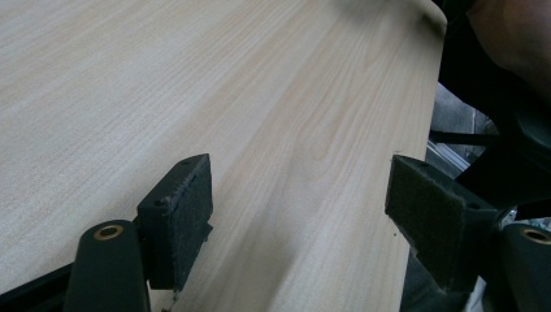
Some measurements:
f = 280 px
Is it the case that the spot at (276, 273) is closer to the camera than the spot at (530, 115)?
yes
How far are the spot at (381, 55) and the spot at (422, 135) from each other (millimetres)?
approx. 79 mm
How far off is the spot at (382, 251) from whoever took this picture (millimetres)?
approx. 150 mm
Give me the range from the camera to the spot at (381, 55). I need it in millimetres.
approx. 240 mm
Is the spot at (524, 111) farther from the camera than the spot at (422, 135), or is it the other way around?
the spot at (524, 111)
